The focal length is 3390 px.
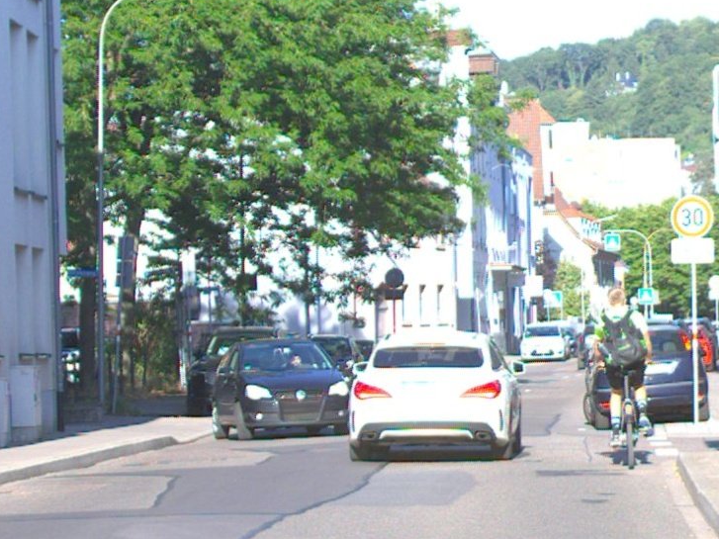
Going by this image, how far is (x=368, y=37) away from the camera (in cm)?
7176

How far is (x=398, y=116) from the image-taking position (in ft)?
244

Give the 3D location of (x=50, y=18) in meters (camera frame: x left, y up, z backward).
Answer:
(4.41, 3.55, -48.77)

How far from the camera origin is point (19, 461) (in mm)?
39684

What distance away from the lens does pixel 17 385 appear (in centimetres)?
4399

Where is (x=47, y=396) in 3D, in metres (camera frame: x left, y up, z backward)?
(4.26, -1.73, -46.59)

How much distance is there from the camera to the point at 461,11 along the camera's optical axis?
7911 cm

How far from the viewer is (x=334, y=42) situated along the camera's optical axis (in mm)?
72382

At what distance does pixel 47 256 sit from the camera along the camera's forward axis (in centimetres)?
4885

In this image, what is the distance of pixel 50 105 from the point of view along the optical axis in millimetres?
48977

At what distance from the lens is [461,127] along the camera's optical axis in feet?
260
